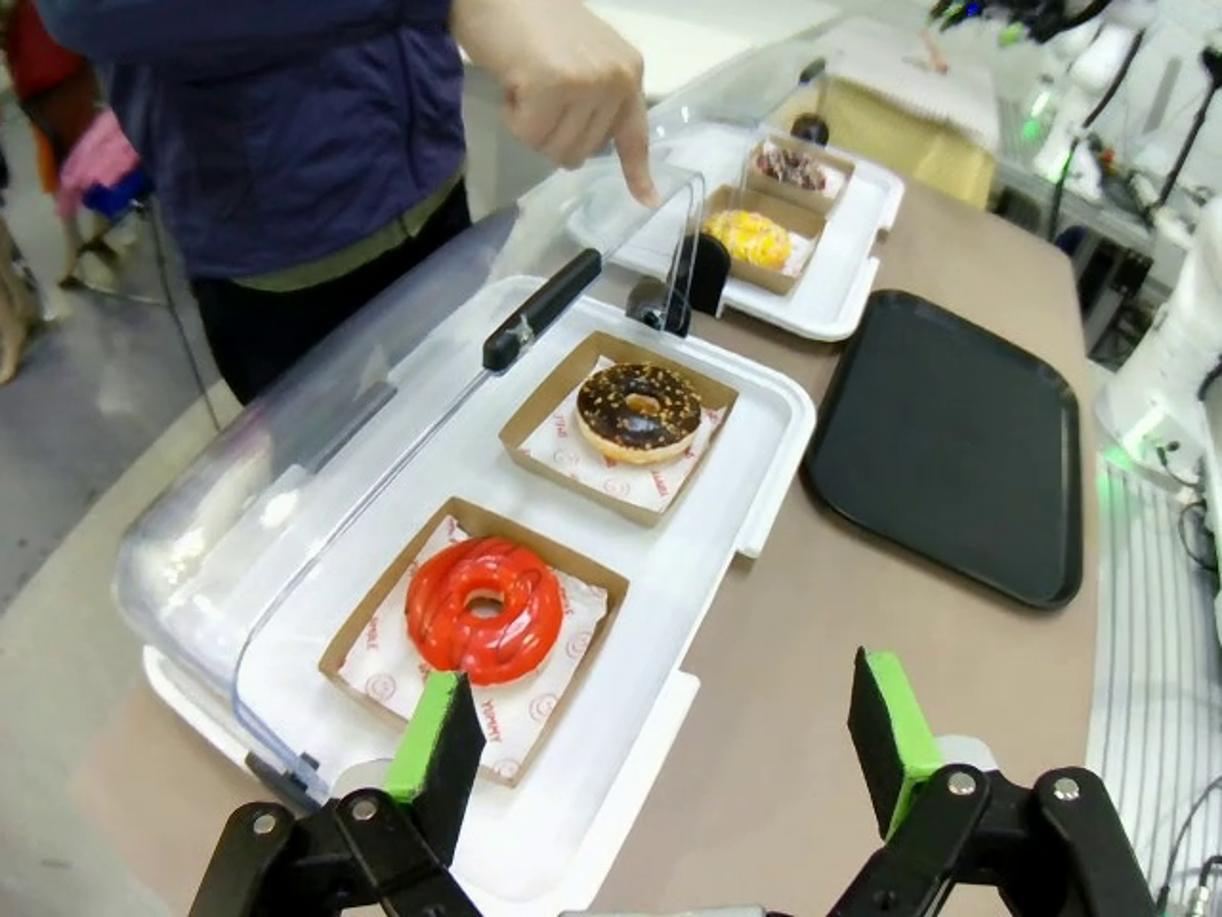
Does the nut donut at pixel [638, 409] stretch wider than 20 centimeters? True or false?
False

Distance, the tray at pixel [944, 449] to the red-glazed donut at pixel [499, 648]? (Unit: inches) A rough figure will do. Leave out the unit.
16

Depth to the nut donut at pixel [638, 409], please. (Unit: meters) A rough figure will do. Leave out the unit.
0.51

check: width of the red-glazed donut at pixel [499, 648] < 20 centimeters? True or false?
True

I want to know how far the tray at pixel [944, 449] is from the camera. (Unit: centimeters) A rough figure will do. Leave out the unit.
56

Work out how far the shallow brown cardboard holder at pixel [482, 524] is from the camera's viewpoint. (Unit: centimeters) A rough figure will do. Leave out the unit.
44

